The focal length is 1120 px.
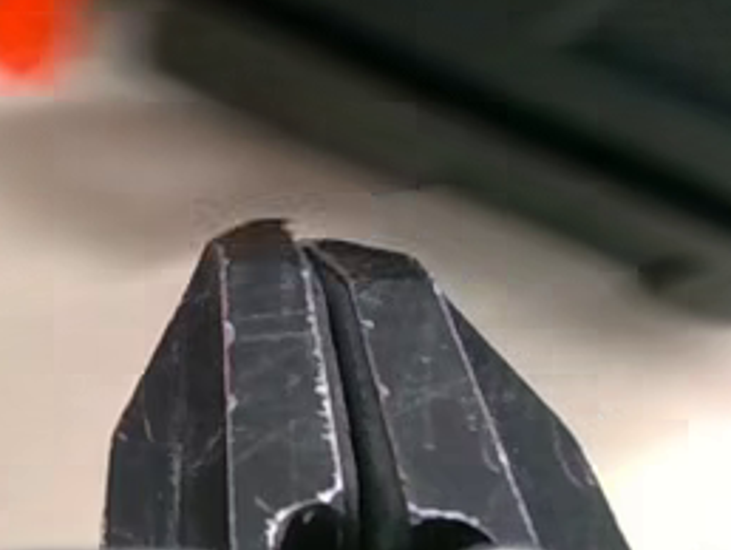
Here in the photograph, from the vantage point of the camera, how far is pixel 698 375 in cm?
14.9

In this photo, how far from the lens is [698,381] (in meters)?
0.148

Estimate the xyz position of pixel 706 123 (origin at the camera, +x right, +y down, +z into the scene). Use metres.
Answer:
(0.032, -0.015, 0.111)

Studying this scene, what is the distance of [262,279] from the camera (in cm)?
8.0

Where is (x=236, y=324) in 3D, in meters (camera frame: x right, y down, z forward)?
(-0.009, 0.003, 0.075)

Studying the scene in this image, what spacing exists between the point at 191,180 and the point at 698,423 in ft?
0.231

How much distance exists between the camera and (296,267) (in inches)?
3.22

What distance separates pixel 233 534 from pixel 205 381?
0.013m

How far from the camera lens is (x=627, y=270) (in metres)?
0.150

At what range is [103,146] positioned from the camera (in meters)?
0.127

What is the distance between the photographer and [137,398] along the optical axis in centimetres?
7.3

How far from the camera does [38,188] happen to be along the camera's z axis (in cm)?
12.3

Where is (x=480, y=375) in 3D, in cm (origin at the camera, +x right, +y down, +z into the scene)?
(0.7, 0.6, 7.4)

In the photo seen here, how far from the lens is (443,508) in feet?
0.209
